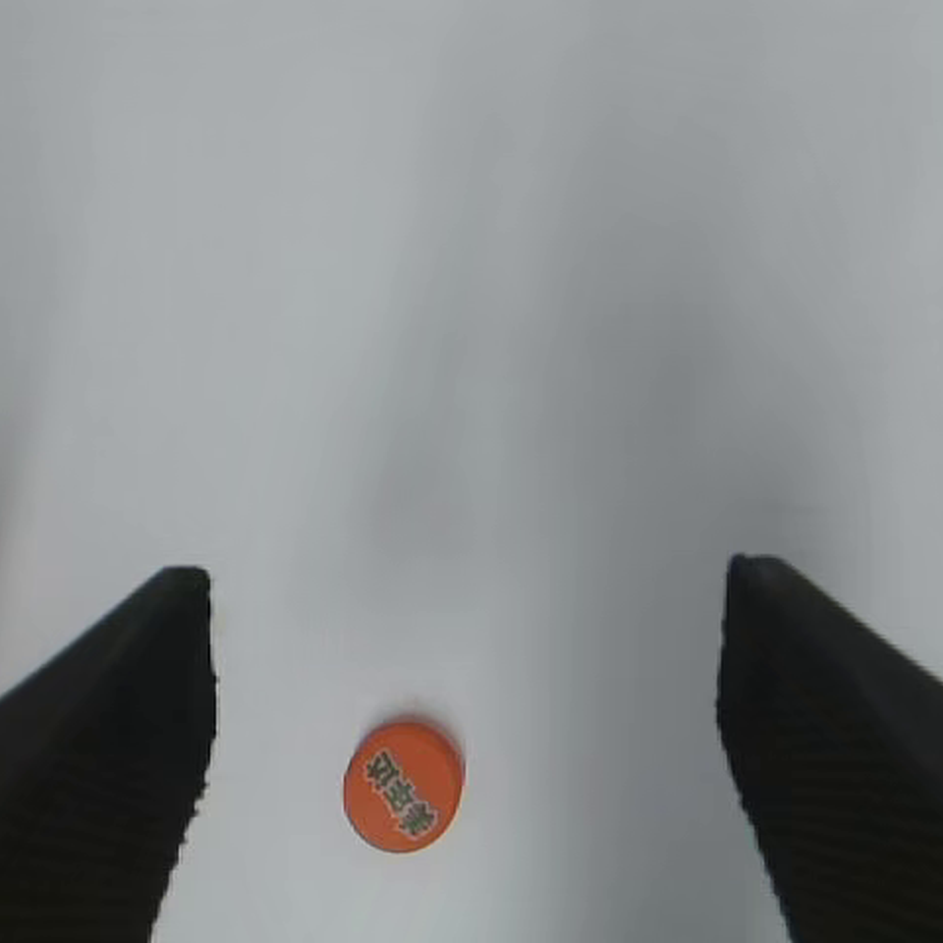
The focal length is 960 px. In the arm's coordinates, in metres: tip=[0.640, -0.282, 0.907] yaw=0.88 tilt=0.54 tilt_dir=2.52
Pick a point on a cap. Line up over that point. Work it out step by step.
Cap: pixel (403, 788)
Going straight down, the gripper lands at: (484, 589)
Offset right in the picture ~ -0.020 m
Offset up in the picture ~ -0.048 m
Picture right, in the arm's axes = (cos(yaw), sin(yaw)) = (cos(0.88), sin(0.88)) = (0.637, 0.771)
Picture up, in the arm's axes = (-sin(yaw), cos(yaw)) = (-0.771, 0.637)
Move = offset right * picture right + offset up * picture up = -0.020 * (0.637, 0.771) + (-0.048) * (-0.771, 0.637) = (0.024, -0.046) m
New position = tip + move = (0.640, -0.282) + (0.024, -0.046) = (0.664, -0.328) m
Length of the move = sqrt(0.024**2 + (-0.046)**2) = 0.052 m
Already lined up (within 0.02 m)? 0.052 >= 0.02, so no
